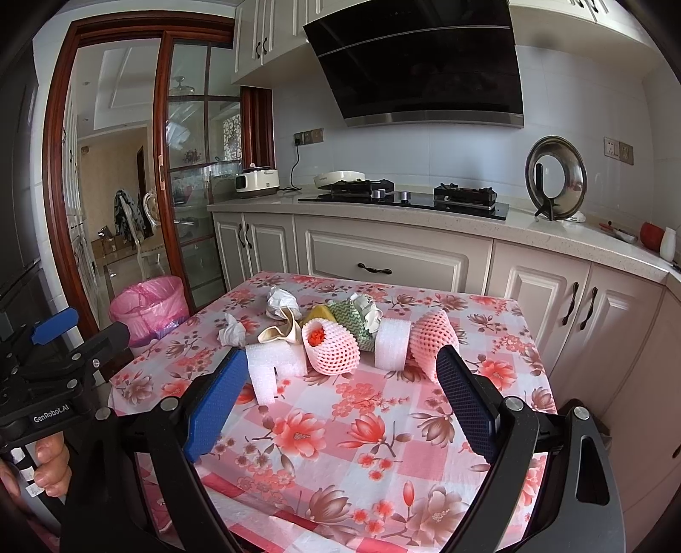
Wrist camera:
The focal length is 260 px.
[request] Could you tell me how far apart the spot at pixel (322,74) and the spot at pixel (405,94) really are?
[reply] around 677 millimetres
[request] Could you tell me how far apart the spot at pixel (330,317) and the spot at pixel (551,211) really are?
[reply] around 805 millimetres
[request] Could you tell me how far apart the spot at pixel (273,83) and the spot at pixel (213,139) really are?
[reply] around 565 millimetres
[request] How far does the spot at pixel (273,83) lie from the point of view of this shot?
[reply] around 1370 millimetres
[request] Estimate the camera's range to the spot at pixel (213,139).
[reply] around 1424 millimetres
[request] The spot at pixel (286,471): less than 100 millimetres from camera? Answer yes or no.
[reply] no
